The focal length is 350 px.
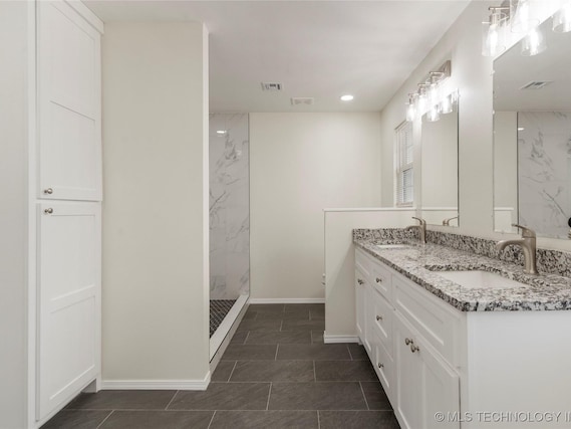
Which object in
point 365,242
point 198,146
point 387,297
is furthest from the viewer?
point 365,242

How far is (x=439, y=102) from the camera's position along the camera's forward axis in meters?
2.58

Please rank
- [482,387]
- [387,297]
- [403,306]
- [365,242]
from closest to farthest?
[482,387] → [403,306] → [387,297] → [365,242]

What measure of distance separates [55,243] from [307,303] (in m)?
3.06

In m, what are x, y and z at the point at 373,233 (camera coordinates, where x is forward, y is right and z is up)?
(2.98, 0.76, -0.16)

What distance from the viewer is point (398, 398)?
5.43 feet

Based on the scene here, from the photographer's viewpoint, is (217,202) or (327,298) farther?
(217,202)

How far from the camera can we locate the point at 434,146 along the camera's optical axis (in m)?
2.72

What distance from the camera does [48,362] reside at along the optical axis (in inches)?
71.8

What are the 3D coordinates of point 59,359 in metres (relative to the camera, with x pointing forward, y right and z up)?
(1.90, -1.20, -0.77)

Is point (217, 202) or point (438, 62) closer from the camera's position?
point (438, 62)

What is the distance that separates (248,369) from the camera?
2532 mm

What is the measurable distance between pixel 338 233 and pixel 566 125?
185cm

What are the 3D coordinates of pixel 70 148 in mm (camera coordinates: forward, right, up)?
(1996, -1203, 372)

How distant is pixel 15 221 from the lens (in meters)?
1.71

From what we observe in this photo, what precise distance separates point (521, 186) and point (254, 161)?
10.7 ft

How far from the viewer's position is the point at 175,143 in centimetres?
232

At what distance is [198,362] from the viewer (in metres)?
2.30

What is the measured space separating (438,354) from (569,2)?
145 centimetres

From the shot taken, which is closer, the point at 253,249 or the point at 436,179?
the point at 436,179

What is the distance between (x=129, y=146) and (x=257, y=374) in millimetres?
1775

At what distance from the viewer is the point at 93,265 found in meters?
2.23

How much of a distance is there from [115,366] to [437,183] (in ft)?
8.66
